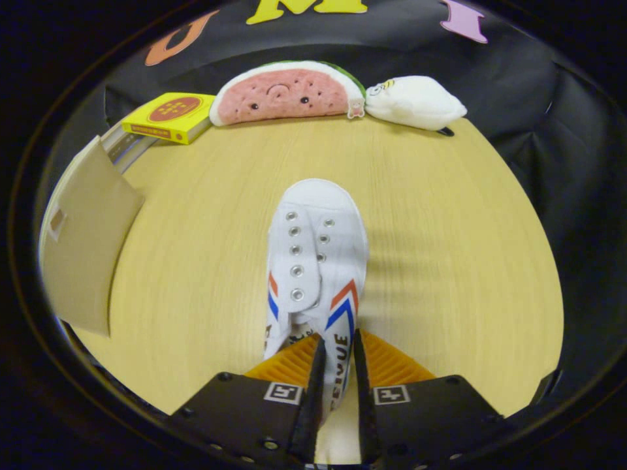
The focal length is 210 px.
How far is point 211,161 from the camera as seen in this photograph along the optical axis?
0.294 m

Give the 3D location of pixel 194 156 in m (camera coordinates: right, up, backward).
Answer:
(-0.223, 0.160, -0.311)

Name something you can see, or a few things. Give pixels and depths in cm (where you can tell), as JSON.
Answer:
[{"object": "storage box", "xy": [87, 241]}, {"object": "white shoe", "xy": [317, 261]}, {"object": "white plush", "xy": [414, 101], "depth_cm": 25.3}, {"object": "watermelon-slice plush", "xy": [285, 93], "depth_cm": 28.2}, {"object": "yellow box", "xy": [170, 116]}]

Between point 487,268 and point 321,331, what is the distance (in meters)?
0.200

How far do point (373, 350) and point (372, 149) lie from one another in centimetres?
30.2

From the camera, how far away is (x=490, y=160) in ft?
0.927

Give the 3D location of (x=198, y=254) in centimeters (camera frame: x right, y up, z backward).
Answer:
(-12.5, -2.3, -19.9)

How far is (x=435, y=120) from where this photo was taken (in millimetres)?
268

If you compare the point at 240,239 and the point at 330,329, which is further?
the point at 240,239

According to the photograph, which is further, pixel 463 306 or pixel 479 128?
pixel 479 128

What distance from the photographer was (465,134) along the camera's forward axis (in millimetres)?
332

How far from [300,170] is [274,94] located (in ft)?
0.632

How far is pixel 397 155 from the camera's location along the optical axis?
0.282 m

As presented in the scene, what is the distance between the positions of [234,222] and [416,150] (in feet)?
0.976

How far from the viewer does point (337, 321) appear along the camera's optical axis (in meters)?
0.126

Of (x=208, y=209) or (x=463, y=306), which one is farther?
(x=208, y=209)

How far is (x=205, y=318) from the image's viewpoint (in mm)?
161

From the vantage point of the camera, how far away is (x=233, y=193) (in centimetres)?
24.8
